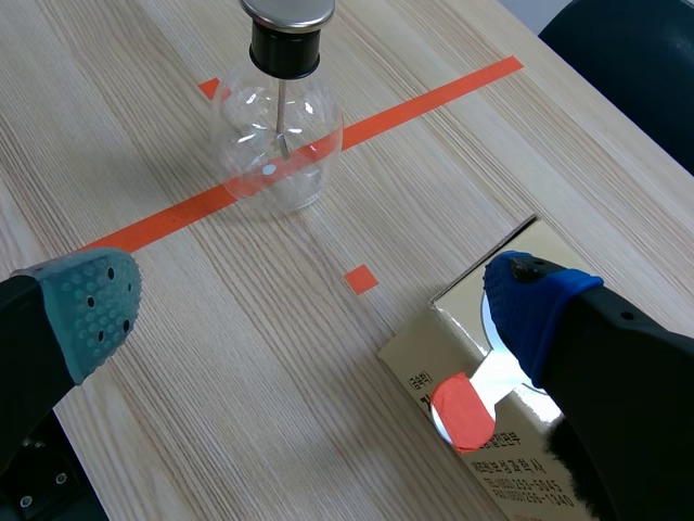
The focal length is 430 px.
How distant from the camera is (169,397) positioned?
0.855ft

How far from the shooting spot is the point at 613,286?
1.170 ft

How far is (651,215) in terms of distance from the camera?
15.87 inches

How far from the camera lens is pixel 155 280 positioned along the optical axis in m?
0.292

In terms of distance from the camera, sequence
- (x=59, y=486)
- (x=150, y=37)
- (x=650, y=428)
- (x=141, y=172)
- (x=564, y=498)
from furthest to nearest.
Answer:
(x=150, y=37) > (x=141, y=172) > (x=59, y=486) > (x=564, y=498) > (x=650, y=428)

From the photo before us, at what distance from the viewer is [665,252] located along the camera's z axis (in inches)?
15.15

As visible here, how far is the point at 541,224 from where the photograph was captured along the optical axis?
240 millimetres

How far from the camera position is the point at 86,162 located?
0.323 meters

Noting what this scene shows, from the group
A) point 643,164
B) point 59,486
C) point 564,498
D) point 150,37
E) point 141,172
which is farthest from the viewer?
point 643,164

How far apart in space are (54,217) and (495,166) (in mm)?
362

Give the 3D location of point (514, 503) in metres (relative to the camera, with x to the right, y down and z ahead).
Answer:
(0.091, 0.139, 0.238)

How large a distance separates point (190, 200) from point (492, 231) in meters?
0.247

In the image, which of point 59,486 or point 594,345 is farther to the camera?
point 59,486

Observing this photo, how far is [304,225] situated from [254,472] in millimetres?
175

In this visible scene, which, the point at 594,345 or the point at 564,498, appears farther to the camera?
the point at 564,498

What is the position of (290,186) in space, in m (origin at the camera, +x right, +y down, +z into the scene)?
(-0.045, -0.051, 0.301)

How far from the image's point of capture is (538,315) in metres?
0.090

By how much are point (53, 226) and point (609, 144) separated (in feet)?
1.675

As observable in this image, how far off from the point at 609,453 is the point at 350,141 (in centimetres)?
33.8

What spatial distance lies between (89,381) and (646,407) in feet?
0.939

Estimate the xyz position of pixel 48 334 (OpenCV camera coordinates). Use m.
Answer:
(-0.061, 0.015, 0.084)

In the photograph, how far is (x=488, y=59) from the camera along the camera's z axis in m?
0.470
